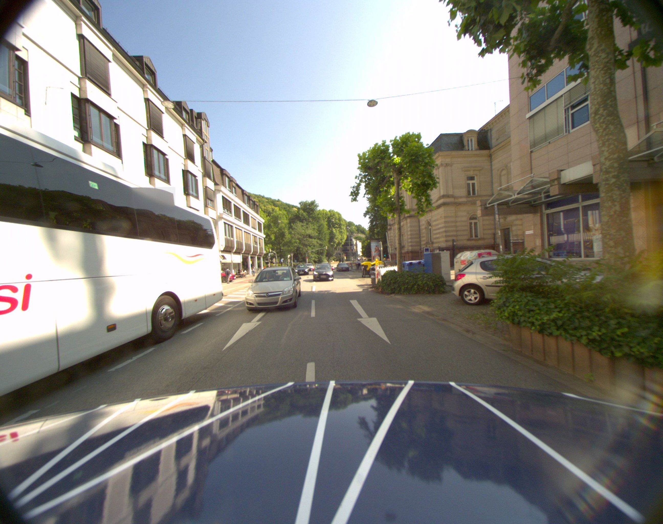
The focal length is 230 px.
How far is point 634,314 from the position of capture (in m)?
2.39

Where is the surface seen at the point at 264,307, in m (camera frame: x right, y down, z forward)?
(-2.15, 1.36, 7.37)

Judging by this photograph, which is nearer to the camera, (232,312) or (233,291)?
(232,312)

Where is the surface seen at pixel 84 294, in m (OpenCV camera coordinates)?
(-3.72, 0.45, 3.49)

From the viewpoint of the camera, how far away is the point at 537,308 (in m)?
3.72

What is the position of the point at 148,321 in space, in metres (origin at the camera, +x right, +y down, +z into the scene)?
(-3.77, 1.17, 4.76)

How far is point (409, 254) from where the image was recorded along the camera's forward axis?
31.0 m

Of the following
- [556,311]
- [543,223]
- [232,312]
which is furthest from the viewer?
[543,223]

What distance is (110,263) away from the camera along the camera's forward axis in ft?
13.1

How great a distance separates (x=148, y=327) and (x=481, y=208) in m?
14.8

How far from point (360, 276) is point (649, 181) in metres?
18.4

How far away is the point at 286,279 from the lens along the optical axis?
9721 mm

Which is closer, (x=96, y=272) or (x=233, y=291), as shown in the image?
(x=96, y=272)

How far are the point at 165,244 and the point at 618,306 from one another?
7.92m

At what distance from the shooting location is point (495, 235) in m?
24.8

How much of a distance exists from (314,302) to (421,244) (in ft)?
80.2

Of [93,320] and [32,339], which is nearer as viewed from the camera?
[32,339]

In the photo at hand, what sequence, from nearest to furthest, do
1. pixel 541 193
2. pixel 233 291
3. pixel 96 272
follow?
1. pixel 96 272
2. pixel 541 193
3. pixel 233 291

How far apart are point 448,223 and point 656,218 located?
52.5 feet

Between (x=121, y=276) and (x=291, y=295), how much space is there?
4404 millimetres

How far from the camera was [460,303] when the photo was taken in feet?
26.8

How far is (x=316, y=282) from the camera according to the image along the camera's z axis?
65.5 feet

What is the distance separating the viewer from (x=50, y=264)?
3.08 m
